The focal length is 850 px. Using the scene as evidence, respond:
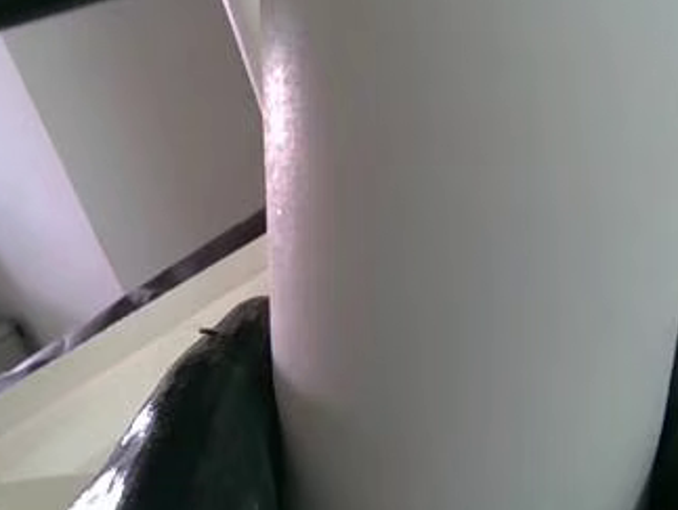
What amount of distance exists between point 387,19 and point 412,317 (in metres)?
0.02

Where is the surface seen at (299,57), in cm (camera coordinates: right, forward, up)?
(-0.3, 6.7, 1.5)

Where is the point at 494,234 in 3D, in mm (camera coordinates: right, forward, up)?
(11, 61, 1)

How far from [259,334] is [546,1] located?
0.04 meters

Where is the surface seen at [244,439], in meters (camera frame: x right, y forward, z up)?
(-0.008, 0.070, -0.015)

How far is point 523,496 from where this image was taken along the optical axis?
0.07 m

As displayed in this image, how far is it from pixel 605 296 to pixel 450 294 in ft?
0.04

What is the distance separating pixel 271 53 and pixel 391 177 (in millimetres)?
17

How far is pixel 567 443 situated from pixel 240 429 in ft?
0.09

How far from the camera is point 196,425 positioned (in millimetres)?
69

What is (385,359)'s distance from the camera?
0.213 ft

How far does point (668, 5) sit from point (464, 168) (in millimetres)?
19

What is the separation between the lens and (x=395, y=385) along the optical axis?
0.07 metres

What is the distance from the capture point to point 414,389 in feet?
0.21

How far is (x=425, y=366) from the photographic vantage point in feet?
0.21

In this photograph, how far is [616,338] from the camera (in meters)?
0.06

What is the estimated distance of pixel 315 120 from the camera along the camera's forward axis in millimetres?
66

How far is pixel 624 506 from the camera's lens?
6.9 cm
